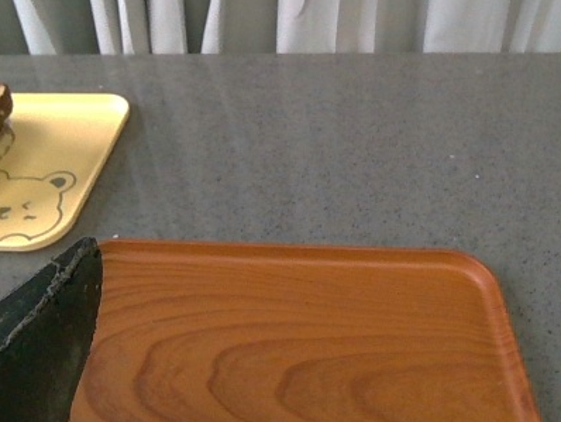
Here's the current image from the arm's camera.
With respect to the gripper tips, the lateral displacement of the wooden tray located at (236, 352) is 4 cm to the left.
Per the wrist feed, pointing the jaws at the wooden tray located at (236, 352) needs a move down.
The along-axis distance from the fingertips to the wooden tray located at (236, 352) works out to 16 cm.
